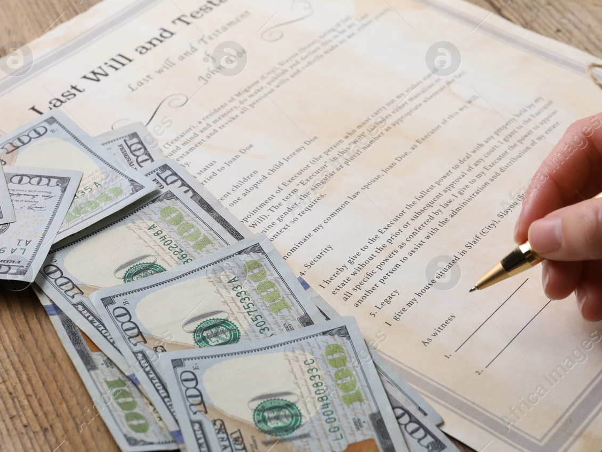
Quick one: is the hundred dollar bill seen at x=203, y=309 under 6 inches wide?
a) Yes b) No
a)
